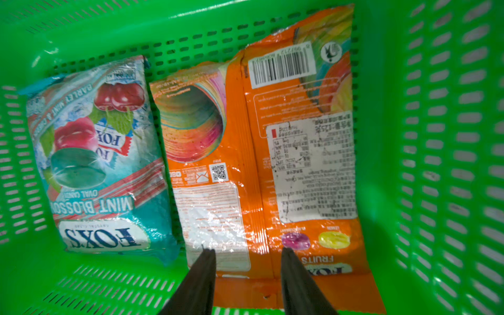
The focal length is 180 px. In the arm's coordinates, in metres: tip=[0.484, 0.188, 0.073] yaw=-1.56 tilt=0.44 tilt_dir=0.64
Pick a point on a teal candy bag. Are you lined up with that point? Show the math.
Teal candy bag: pixel (100, 165)
Where the gripper would land: (259, 233)
Offset right in the image ≈ -0.118 m
Offset up in the image ≈ 0.038 m
Image right, in the arm's axes = (cos(yaw), sin(yaw)) = (cos(-1.56), sin(-1.56)) = (0.011, -1.000)
Image up, in the arm's axes = (-sin(yaw), cos(yaw)) = (1.000, 0.011)
Move = offset right * image right + offset up * image up = -0.118 * (0.011, -1.000) + 0.038 * (1.000, 0.011) = (0.037, 0.118) m
Target = tip + move = (0.484, 0.188) + (0.037, 0.118) = (0.521, 0.306) m
Distance to move = sqrt(0.037^2 + 0.118^2) = 0.124 m
Lined up (within 0.02 m)? 0.124 >= 0.02, so no
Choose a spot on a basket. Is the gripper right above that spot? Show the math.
Basket: pixel (428, 49)
Where the gripper would land: (259, 233)
Offset right in the image ≈ 0.081 m
Offset up in the image ≈ 0.099 m
Image right, in the arm's axes = (cos(yaw), sin(yaw)) = (cos(-1.56), sin(-1.56)) = (0.011, -1.000)
Image up, in the arm's axes = (-sin(yaw), cos(yaw)) = (1.000, 0.011)
Move = offset right * image right + offset up * image up = 0.081 * (0.011, -1.000) + 0.099 * (1.000, 0.011) = (0.100, -0.080) m
Target = tip + move = (0.484, 0.188) + (0.100, -0.080) = (0.584, 0.108) m
Distance to move = sqrt(0.100^2 + (-0.080)^2) = 0.128 m
Lined up (within 0.02 m)? 0.128 >= 0.02, so no
